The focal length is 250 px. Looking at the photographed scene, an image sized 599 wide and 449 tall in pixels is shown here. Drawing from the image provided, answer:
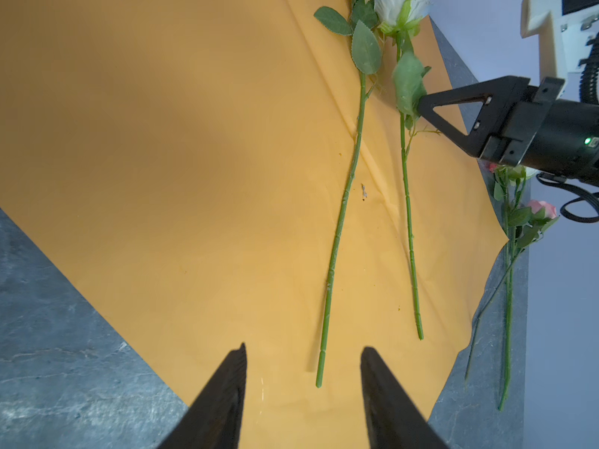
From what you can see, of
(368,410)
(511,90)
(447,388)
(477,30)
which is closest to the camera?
(368,410)

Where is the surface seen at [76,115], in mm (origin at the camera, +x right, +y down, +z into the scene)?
(-146, -67, 162)

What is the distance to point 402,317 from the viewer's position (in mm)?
337

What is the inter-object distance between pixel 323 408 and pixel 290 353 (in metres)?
0.071

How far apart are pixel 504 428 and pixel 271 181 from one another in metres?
0.637

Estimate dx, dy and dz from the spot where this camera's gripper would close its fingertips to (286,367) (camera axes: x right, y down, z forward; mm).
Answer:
(-10, 76, 145)

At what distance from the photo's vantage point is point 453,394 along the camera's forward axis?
1.302ft

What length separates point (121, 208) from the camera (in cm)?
17.4

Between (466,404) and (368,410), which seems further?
(466,404)

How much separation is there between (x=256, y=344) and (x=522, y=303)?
0.659 metres

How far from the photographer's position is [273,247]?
237mm

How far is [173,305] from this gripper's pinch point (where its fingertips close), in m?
0.133

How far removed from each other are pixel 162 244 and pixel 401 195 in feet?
0.967

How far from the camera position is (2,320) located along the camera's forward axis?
141 millimetres

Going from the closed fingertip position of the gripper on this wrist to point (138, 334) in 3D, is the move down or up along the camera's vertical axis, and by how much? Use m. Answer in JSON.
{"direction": "down", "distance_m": 0.022}

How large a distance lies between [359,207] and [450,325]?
254 millimetres

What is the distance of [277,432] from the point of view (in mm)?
232

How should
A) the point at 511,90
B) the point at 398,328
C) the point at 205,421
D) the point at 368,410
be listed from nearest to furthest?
the point at 205,421 → the point at 368,410 → the point at 511,90 → the point at 398,328

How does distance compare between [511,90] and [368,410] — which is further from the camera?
[511,90]

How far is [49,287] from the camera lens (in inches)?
6.00

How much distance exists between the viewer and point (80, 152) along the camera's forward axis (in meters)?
0.163

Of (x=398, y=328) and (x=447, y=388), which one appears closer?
(x=398, y=328)

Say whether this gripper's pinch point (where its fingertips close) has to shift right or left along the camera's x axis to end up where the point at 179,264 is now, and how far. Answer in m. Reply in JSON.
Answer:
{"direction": "left", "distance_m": 0.090}

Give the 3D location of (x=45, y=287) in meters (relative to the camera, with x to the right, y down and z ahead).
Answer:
(-0.154, 0.036, 0.151)

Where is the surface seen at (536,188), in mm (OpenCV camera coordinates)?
(622, -89, 667)

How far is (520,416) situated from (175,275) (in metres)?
0.744

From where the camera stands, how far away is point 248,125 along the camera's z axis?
228 millimetres
